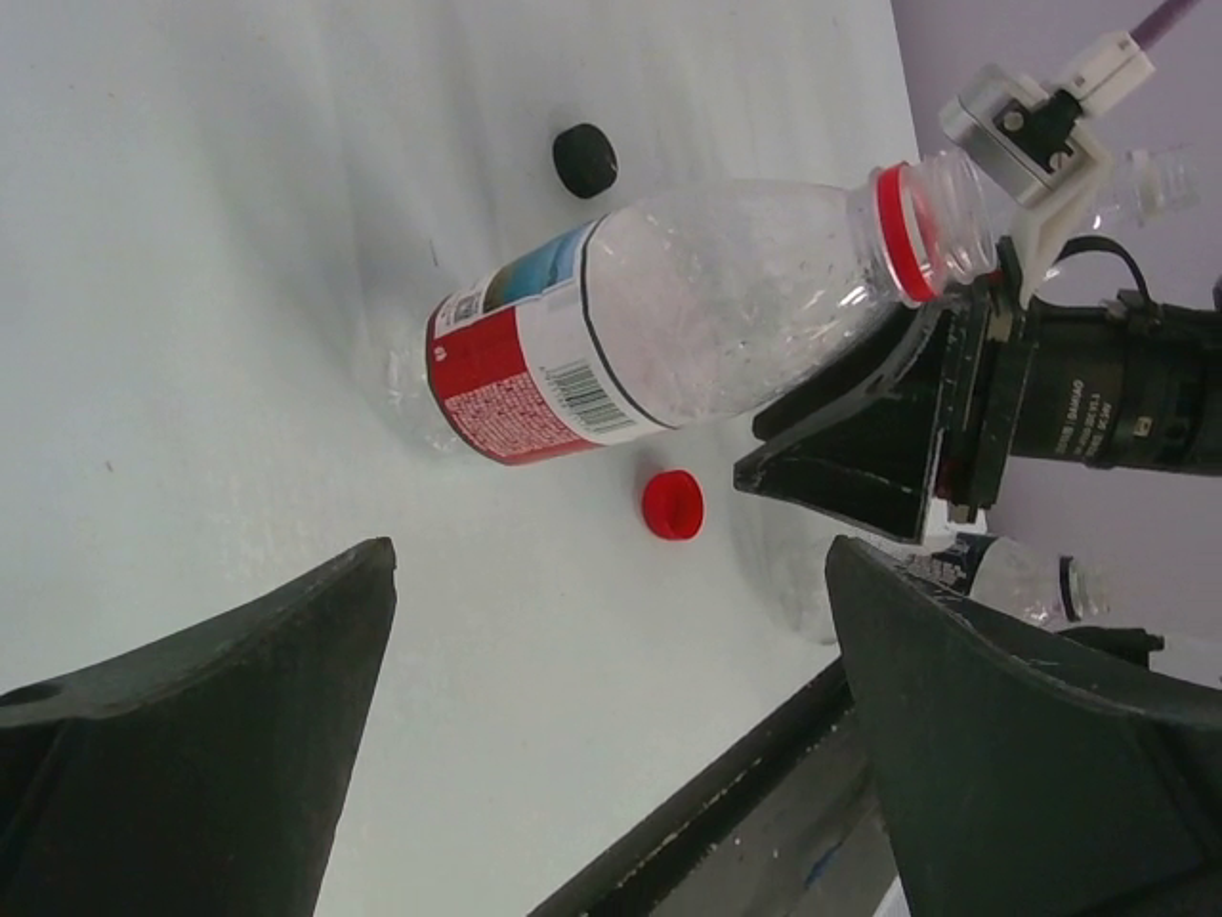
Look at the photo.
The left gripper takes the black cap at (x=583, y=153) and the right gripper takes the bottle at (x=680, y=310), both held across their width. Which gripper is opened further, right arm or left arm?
Right arm
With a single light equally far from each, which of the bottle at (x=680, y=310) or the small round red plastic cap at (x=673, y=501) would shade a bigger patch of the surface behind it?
The bottle
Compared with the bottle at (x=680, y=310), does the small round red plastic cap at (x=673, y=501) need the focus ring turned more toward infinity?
Yes
